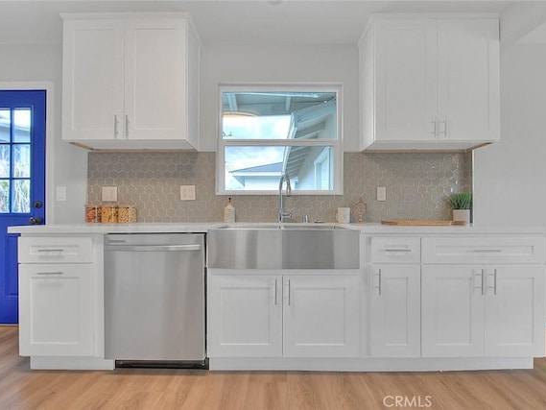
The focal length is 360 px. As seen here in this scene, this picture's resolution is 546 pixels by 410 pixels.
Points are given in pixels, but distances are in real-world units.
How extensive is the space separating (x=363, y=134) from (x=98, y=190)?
2150 mm

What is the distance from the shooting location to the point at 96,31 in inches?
98.0

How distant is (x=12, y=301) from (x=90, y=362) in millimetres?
1247

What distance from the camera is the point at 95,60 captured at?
98.1 inches

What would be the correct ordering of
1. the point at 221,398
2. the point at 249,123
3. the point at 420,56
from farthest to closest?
the point at 249,123, the point at 420,56, the point at 221,398

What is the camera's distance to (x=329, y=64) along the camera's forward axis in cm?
290

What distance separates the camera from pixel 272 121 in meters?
2.96

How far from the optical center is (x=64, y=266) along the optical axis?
7.24 feet

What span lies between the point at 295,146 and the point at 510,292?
1792 millimetres

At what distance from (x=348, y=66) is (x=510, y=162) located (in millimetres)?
1538

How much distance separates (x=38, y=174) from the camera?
298cm

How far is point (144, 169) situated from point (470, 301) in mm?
2495

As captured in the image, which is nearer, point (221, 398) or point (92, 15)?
point (221, 398)

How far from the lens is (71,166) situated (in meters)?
2.96

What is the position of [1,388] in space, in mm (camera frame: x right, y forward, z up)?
(-1493, 2031, -1009)

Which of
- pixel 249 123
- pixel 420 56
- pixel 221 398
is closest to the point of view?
pixel 221 398

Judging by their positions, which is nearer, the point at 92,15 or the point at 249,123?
the point at 92,15

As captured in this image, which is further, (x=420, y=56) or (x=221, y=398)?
(x=420, y=56)

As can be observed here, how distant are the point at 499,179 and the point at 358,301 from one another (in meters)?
1.74

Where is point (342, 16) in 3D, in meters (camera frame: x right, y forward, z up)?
(0.48, 2.51, 1.31)

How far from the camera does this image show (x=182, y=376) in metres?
2.15

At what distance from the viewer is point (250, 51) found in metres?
2.91

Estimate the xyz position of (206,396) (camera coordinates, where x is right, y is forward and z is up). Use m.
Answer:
(-0.35, 1.92, -1.01)
